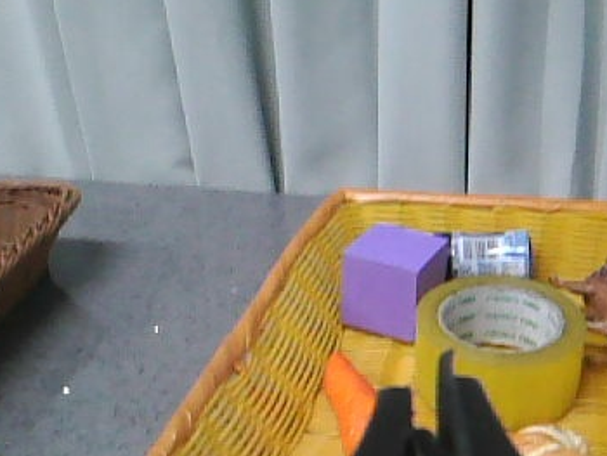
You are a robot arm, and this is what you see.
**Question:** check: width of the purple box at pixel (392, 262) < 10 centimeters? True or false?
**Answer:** true

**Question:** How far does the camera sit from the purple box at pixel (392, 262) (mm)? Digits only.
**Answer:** 588

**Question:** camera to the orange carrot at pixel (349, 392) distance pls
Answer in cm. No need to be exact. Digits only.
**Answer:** 50

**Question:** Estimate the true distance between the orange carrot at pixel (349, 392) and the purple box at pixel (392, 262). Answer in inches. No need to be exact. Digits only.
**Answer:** 4

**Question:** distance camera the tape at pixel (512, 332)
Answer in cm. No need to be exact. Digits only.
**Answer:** 59

